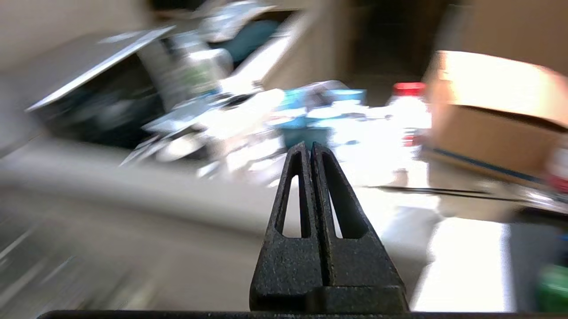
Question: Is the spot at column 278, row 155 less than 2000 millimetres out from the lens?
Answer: yes

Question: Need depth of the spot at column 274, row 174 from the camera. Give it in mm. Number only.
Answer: 718

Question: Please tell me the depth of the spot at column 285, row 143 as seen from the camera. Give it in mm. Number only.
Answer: 762

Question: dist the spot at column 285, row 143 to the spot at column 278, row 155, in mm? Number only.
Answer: 36

